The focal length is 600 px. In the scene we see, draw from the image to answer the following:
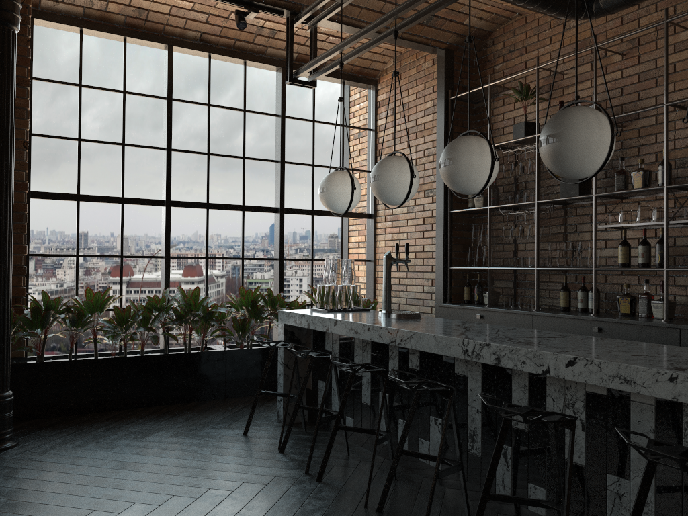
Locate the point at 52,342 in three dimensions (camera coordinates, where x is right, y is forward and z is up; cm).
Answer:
(-263, 539, -76)

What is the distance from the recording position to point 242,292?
595cm

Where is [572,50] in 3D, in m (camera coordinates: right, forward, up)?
(2.00, 5.23, 1.82)

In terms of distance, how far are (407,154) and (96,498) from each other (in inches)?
184

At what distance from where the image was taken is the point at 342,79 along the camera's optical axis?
22.6 feet

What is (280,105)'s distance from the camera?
6.51m

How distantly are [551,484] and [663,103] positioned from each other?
3.19m

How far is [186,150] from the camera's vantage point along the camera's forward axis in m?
6.03

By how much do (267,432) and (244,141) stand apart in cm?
319

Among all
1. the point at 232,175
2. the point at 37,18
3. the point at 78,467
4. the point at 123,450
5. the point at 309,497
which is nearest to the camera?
the point at 309,497

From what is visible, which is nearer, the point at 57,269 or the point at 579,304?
the point at 579,304

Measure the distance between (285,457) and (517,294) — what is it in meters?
2.90

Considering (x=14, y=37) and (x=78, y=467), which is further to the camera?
(x=14, y=37)

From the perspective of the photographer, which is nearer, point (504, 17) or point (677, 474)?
point (677, 474)

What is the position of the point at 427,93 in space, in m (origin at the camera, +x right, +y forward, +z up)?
(0.89, 6.31, 1.75)

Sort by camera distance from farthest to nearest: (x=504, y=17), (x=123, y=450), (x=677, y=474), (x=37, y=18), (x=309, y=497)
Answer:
(x=504, y=17) → (x=37, y=18) → (x=123, y=450) → (x=309, y=497) → (x=677, y=474)

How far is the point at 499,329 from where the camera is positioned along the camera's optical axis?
3429 mm

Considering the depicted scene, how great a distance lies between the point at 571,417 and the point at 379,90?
5.55 meters

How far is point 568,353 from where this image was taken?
2.48m

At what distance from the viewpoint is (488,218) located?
19.9 ft

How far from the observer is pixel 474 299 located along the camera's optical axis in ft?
20.5

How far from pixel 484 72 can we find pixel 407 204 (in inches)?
62.1

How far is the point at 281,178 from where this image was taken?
648 centimetres
